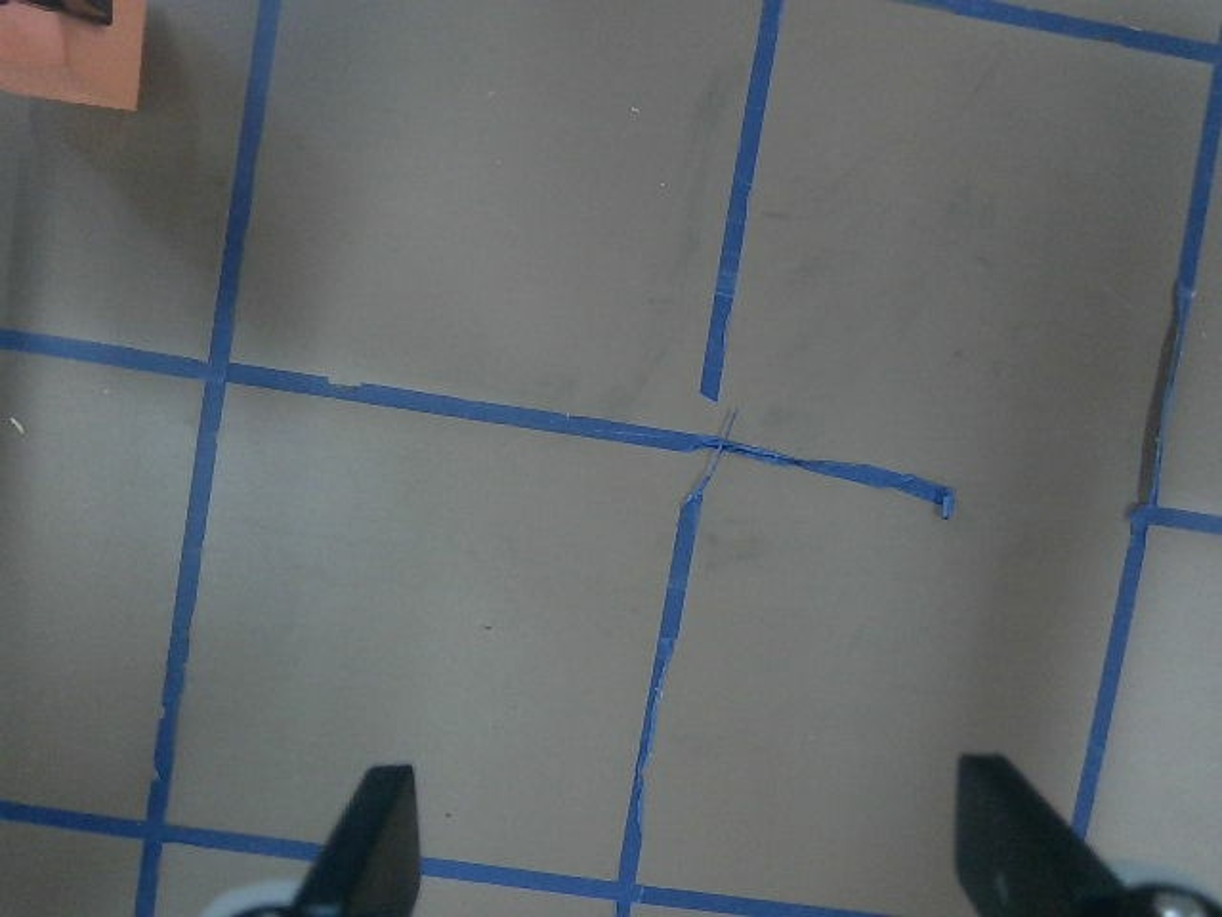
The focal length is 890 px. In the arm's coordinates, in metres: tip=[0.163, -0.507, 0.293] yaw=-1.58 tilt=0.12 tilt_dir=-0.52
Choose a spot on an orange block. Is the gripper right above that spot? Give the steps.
Orange block: pixel (65, 58)
Where the gripper would land: (610, 575)
Error right in the image ≈ -0.226 m
Error up in the image ≈ 0.233 m
Image right, in the arm's axes = (cos(yaw), sin(yaw)) = (cos(-1.58), sin(-1.58)) = (-0.009, -1.000)
Image up, in the arm's axes = (-sin(yaw), cos(yaw)) = (1.000, -0.009)
Move = error right × image right + error up × image up = -0.226 × (-0.009, -1.000) + 0.233 × (1.000, -0.009) = (0.235, 0.224) m
Goal = tip + move = (0.163, -0.507) + (0.235, 0.224) = (0.398, -0.283) m
Length of the move = √(0.235² + 0.224²) = 0.325 m
Lined up (within 0.02 m)? 0.325 ≥ 0.02, so no
